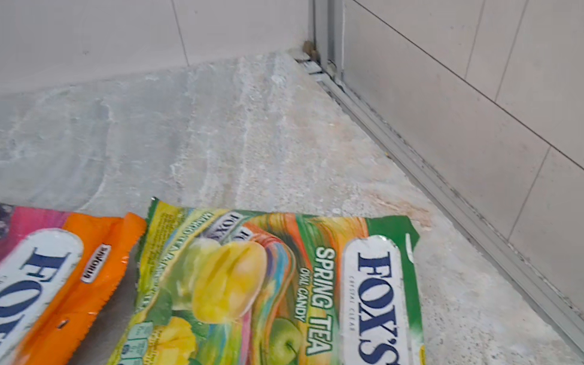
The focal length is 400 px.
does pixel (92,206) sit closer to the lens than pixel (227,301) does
No
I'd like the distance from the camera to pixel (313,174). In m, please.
About 0.328 meters
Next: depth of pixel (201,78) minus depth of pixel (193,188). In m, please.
About 0.123 meters
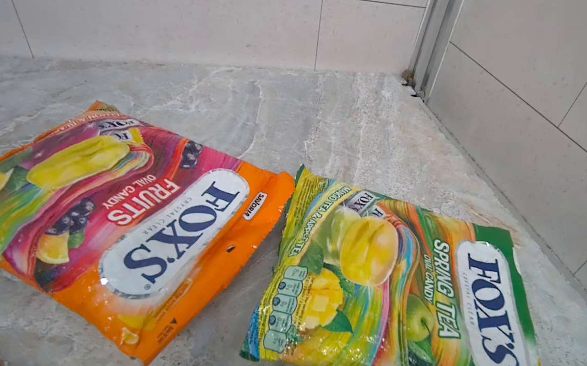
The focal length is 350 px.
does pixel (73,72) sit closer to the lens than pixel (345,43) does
Yes
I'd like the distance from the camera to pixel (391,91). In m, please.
About 0.421 meters
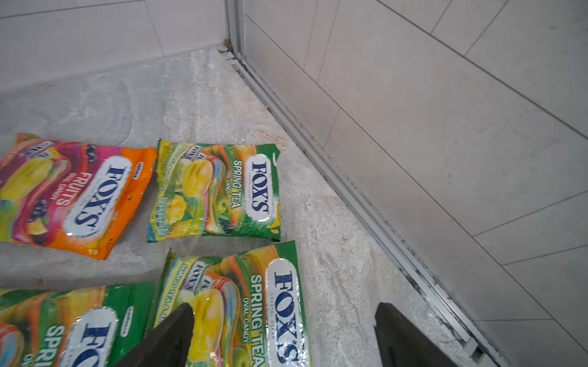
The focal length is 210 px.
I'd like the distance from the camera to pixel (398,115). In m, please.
About 0.241 meters
